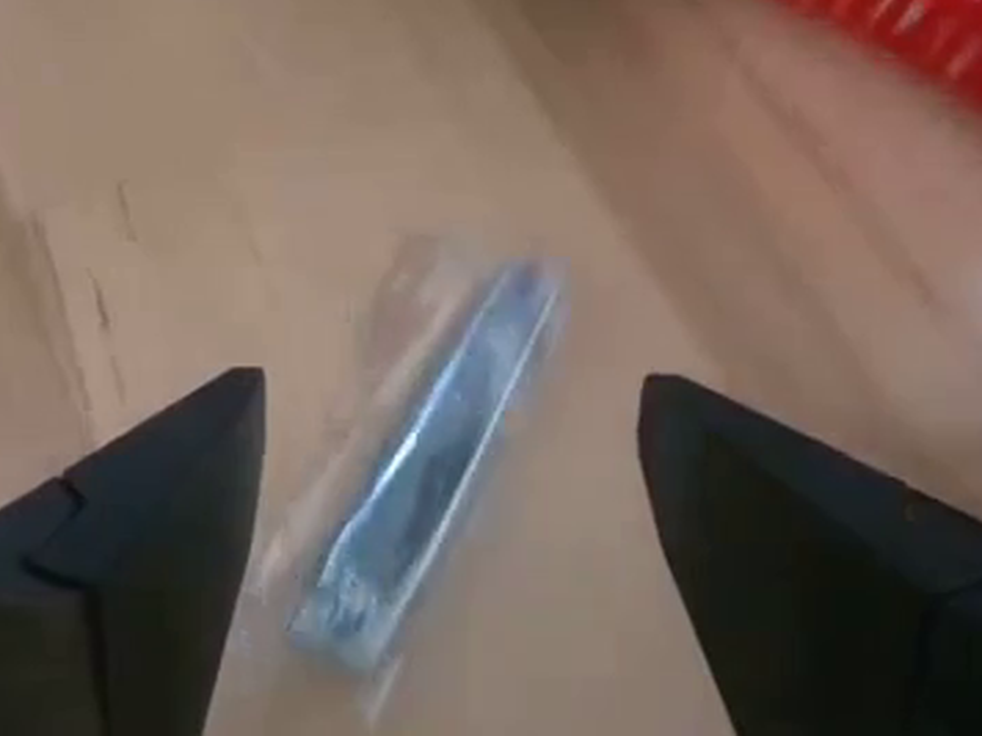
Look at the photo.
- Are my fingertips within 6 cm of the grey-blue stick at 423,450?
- yes
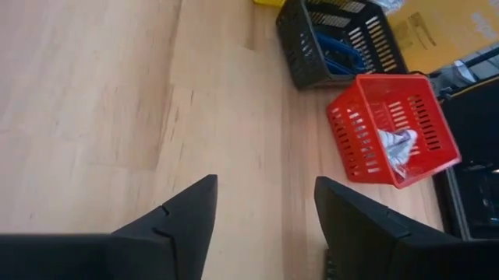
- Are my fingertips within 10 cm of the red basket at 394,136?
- no
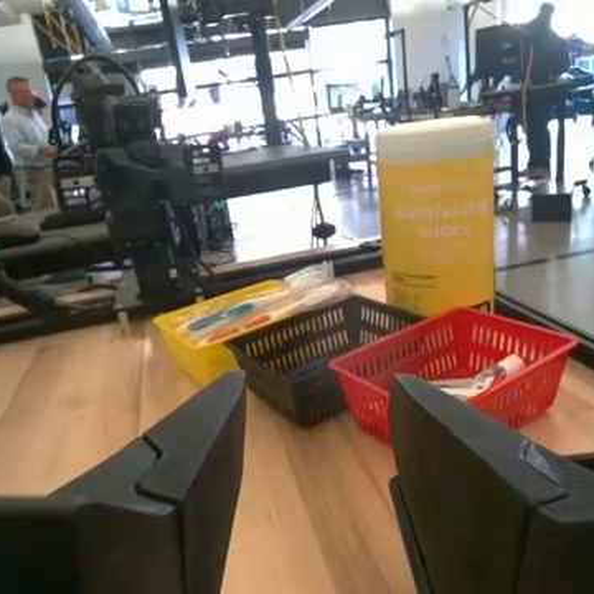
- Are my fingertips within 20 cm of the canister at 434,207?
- no
